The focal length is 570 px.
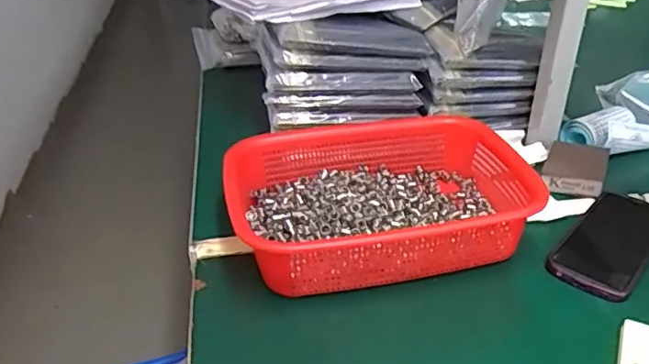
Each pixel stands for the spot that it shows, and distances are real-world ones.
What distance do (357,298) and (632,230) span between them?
28.2 cm

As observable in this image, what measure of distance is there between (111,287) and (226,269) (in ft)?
4.632

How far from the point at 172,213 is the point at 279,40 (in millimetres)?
1334

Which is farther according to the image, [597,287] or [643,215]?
[643,215]

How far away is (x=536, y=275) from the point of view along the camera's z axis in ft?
1.742

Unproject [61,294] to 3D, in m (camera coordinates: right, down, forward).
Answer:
(-0.789, 0.344, 1.810)

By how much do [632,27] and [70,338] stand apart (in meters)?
1.938

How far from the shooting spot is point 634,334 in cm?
44.1

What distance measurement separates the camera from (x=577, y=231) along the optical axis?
556mm

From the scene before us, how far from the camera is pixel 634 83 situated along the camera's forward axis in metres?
0.852

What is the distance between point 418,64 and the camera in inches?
28.55

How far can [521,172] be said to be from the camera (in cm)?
55.8

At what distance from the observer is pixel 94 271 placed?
184.1 cm

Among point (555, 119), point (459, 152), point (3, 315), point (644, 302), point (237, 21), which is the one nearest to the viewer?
point (644, 302)

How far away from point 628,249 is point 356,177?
0.936ft

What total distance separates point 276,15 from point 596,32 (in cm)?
134.4

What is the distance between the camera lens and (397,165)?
665 mm

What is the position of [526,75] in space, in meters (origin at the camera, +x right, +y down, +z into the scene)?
(0.264, -0.139, 0.727)

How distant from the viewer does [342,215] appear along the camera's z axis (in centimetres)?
54.4

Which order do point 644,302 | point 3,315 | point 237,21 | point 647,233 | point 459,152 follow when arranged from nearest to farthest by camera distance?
point 644,302 < point 647,233 < point 459,152 < point 237,21 < point 3,315

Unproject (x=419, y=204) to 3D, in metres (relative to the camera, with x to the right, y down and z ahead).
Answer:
(0.099, 0.023, 0.580)

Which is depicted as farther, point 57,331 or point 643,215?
point 57,331

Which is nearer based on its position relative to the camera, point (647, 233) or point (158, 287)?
point (647, 233)
